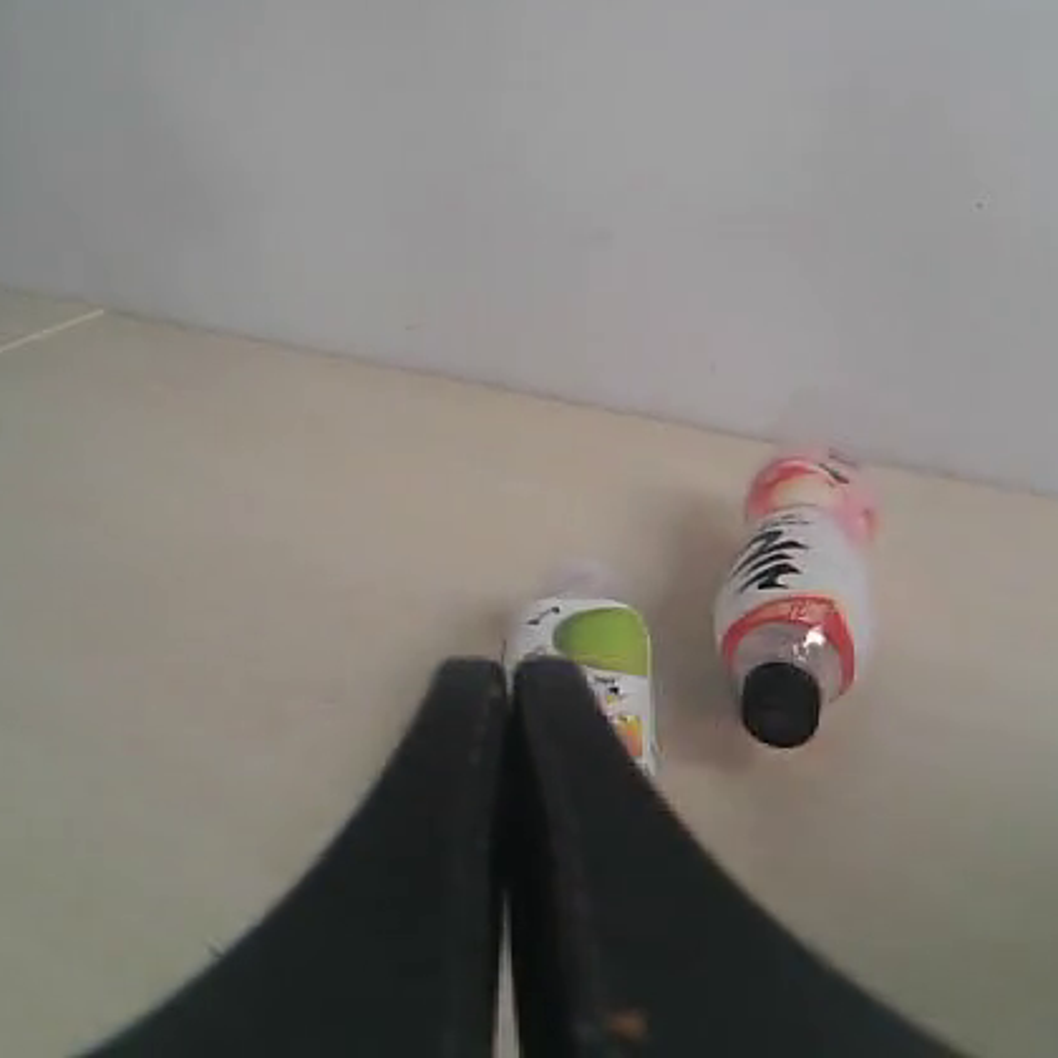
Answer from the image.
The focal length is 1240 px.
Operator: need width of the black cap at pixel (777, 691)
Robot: Looks like 0.030 m.
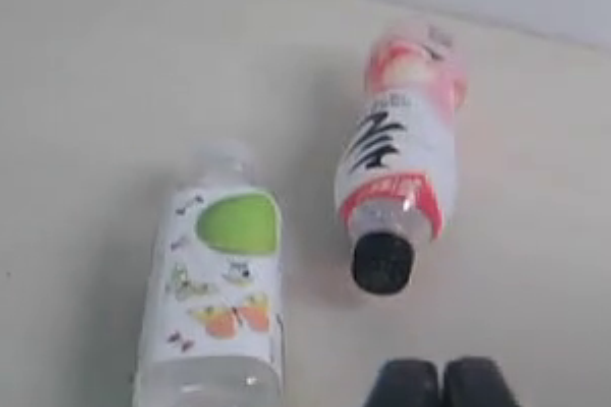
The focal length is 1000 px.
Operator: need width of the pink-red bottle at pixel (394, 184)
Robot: Looks like 0.061 m.
